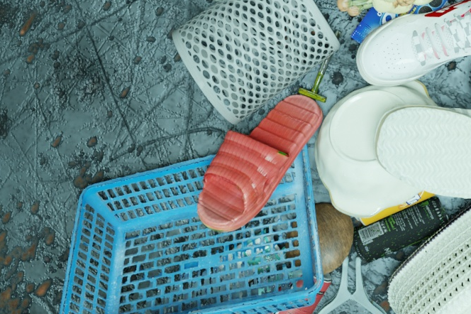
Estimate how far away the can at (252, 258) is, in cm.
97.9
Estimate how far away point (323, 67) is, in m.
0.94
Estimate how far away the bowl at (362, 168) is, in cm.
88.0
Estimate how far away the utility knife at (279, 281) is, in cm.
95.4
